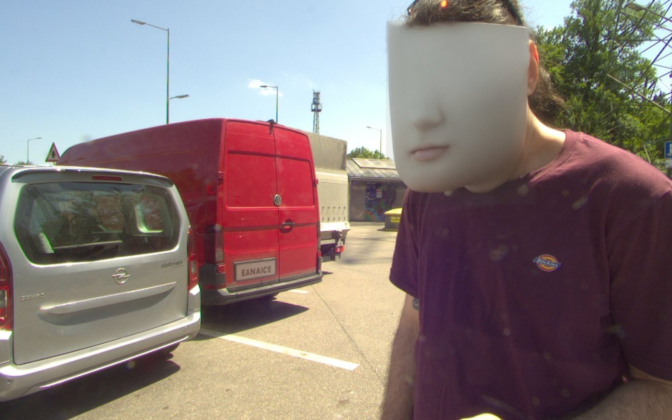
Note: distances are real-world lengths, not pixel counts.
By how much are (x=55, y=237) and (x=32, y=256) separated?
32 cm

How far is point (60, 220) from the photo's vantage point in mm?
3170

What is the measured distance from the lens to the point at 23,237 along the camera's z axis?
2.65m

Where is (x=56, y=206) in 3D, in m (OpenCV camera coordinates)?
(-2.37, -0.03, 3.12)

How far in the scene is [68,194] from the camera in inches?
120

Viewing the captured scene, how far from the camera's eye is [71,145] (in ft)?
22.9

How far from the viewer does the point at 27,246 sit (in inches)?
105

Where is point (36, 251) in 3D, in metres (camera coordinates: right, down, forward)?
(-2.24, 0.27, 2.77)

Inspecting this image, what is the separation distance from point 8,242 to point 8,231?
70 millimetres

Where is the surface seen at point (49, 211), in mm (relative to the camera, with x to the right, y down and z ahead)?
(-2408, 7, 3091)

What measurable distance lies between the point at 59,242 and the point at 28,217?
1.30ft

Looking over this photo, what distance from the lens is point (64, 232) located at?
2.93m

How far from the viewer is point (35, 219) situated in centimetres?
293

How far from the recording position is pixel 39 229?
2892mm

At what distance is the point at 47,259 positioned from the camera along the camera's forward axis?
2789mm
